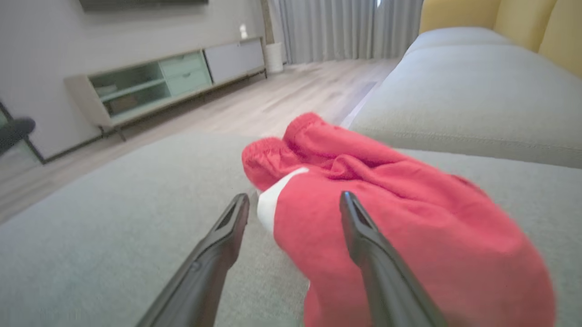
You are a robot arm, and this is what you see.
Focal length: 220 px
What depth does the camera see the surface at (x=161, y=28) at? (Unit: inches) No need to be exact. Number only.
80
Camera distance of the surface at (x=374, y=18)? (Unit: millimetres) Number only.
2846
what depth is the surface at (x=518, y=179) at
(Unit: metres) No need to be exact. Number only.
0.23
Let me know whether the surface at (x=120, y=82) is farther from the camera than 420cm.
Nope
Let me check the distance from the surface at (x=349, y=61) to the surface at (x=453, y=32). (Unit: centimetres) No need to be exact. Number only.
165
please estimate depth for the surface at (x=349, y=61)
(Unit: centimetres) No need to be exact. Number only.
309
